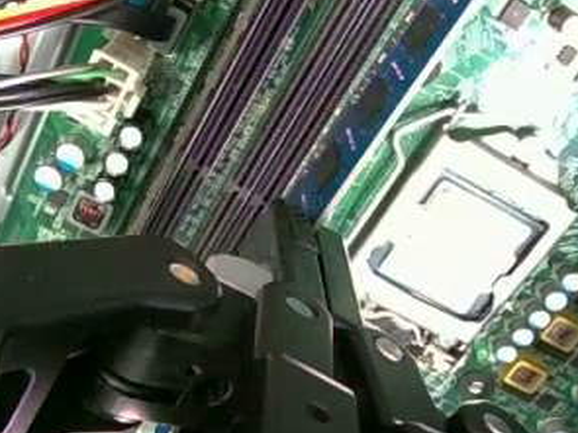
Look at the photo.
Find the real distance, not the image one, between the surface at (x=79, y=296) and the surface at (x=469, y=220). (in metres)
0.147 metres

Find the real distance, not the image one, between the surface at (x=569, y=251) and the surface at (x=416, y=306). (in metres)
0.046 metres

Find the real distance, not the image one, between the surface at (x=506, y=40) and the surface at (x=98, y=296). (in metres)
0.144 metres

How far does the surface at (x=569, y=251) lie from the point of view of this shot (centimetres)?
22.9 centimetres

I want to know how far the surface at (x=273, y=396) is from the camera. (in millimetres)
90 millimetres

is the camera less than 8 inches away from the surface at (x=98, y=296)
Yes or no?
Yes

